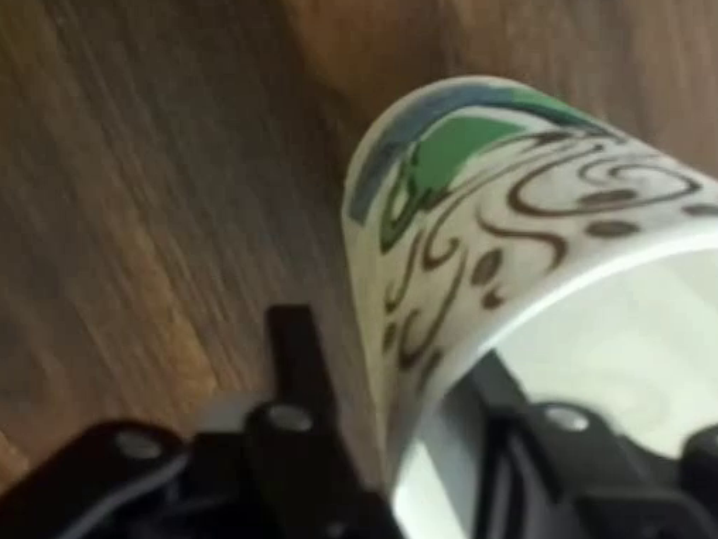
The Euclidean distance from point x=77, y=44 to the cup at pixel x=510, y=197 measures 107 mm.
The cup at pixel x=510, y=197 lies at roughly 174 mm from the camera.
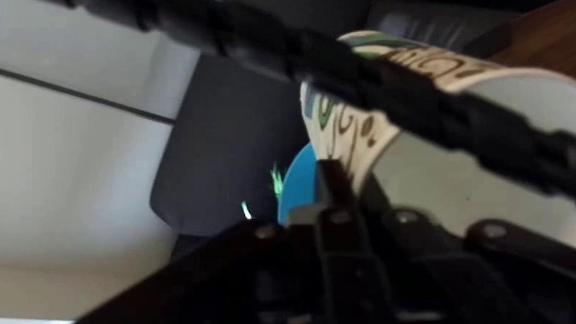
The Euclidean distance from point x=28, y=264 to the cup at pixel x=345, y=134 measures 1881 mm.
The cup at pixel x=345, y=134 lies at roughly 174 mm from the camera.
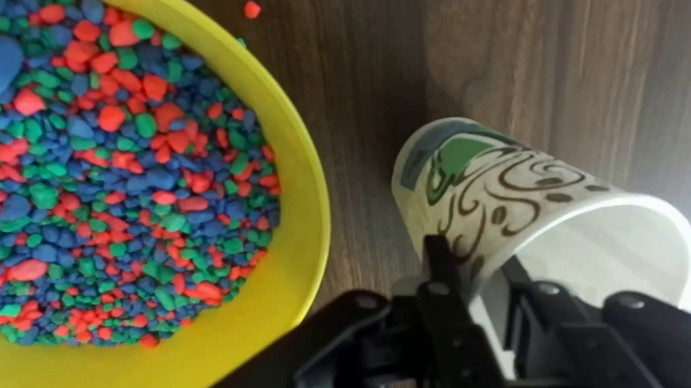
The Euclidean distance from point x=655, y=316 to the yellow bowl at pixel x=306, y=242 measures 119 mm.
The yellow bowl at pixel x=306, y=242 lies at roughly 192 mm from the camera.
